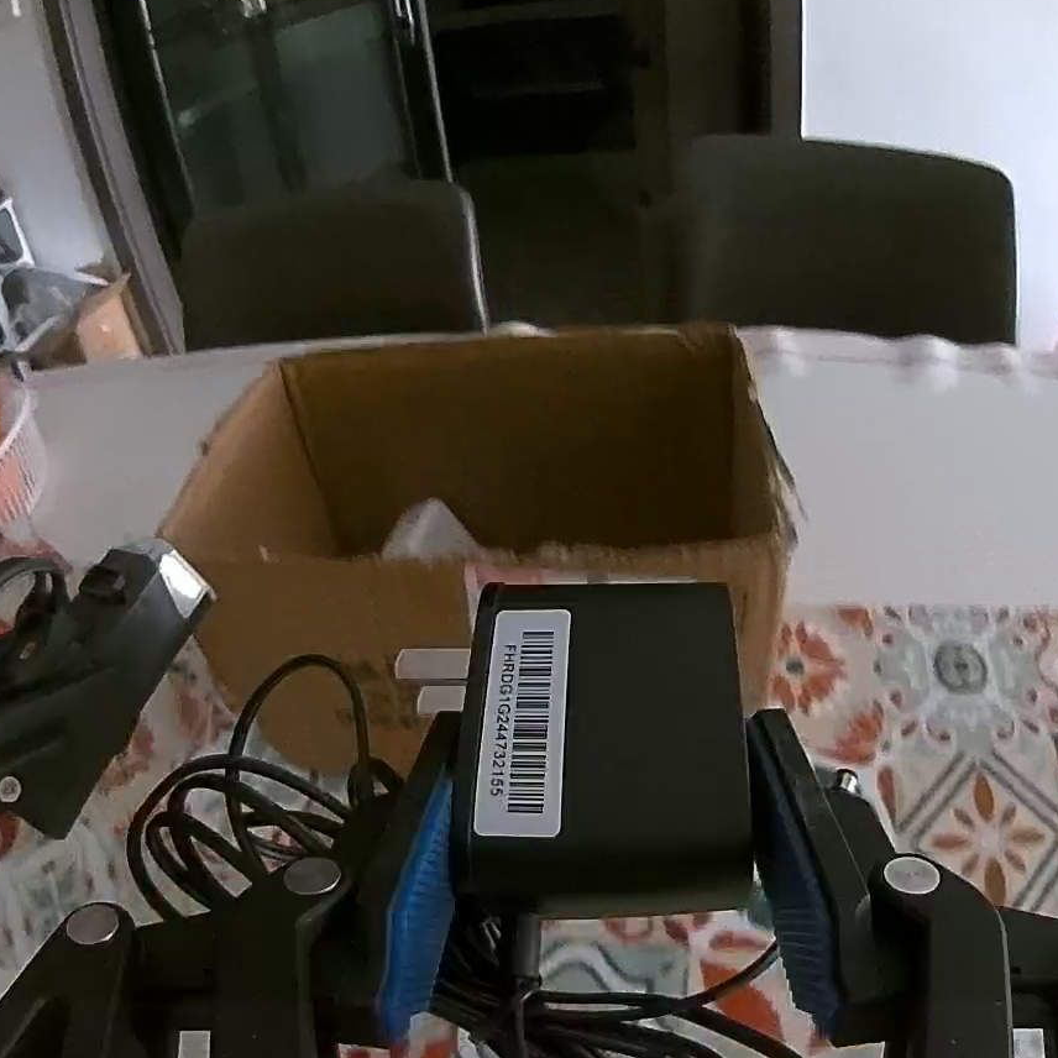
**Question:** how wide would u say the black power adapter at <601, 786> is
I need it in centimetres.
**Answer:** Somewhere near 4.0 cm.

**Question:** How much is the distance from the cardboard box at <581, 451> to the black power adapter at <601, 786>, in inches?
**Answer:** About 11.5 in.

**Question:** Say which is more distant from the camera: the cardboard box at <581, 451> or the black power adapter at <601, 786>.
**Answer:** The cardboard box is the more distant one.

